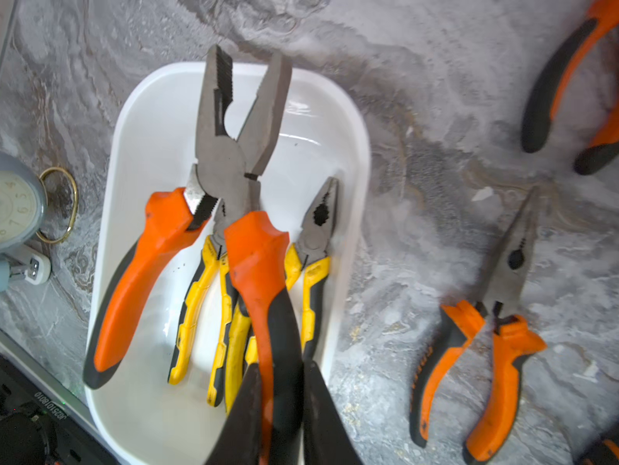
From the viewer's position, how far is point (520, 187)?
18.3 centimetres

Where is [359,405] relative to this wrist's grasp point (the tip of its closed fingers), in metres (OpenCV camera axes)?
(0.045, 0.073, 0.109)

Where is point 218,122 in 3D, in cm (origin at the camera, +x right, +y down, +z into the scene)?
(-3.6, -4.0, 9.8)

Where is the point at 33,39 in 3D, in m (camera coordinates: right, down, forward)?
(-0.296, -0.193, 0.247)

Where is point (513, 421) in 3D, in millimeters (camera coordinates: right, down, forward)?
(125, 108, 175)

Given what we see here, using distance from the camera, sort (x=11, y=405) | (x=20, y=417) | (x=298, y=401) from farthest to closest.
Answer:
(x=11, y=405)
(x=20, y=417)
(x=298, y=401)

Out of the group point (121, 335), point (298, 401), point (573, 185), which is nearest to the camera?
point (298, 401)

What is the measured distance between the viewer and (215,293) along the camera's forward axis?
0.220m

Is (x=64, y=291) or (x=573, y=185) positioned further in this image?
(x=64, y=291)

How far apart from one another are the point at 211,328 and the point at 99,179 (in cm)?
17.7

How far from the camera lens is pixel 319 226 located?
0.611ft

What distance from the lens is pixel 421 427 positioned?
18.2 cm

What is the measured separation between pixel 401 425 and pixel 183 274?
8.15 inches

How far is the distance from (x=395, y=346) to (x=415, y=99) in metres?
0.166

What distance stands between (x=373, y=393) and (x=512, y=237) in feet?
0.448

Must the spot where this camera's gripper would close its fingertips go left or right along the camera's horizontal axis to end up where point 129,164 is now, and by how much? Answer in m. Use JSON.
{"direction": "left", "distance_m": 0.111}

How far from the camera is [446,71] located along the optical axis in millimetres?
187

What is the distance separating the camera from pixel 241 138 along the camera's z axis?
0.092m

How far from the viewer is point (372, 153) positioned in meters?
0.197

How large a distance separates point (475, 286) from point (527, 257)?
34 millimetres

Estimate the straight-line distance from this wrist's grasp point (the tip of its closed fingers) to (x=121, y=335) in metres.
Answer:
0.070

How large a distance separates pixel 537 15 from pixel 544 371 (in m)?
0.212

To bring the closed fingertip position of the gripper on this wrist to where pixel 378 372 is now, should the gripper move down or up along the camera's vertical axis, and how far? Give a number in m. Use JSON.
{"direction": "down", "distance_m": 0.048}

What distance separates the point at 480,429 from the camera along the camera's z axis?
0.186 m

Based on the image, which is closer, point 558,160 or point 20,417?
point 558,160

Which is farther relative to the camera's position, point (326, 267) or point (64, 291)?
point (64, 291)

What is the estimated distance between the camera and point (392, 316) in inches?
7.81
